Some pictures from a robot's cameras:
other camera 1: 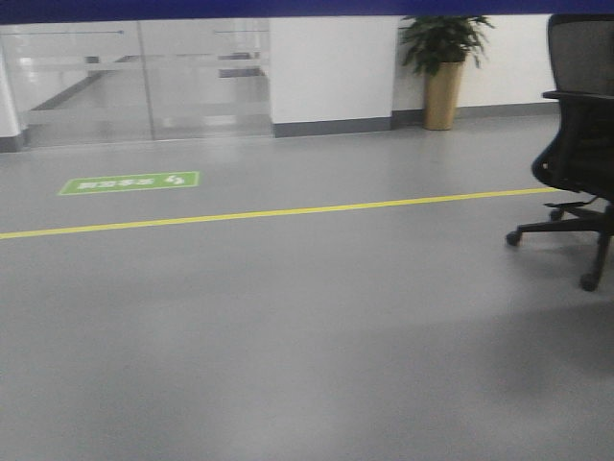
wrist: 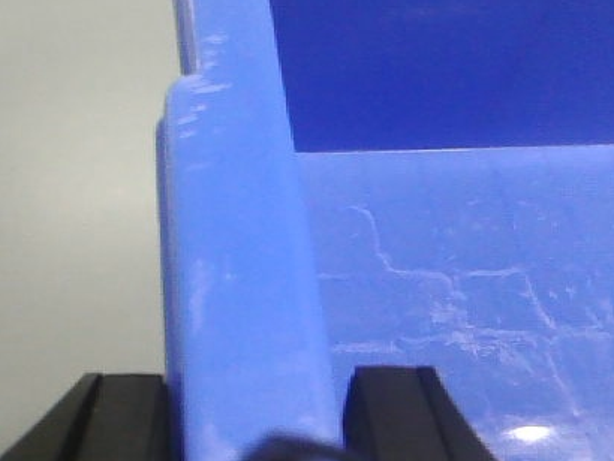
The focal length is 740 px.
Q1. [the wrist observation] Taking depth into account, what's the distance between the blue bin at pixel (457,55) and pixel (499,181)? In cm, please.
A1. ~7.8 centimetres.

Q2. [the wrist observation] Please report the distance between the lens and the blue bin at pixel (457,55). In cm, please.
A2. ~29.3 centimetres.

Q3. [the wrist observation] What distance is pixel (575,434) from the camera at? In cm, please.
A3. ~30.0 centimetres.

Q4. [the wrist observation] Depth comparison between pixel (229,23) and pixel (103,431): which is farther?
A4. Pixel (229,23).

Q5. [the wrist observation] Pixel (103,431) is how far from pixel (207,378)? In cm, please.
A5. ~1.5 centimetres.

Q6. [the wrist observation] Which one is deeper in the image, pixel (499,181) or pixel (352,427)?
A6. Pixel (499,181).

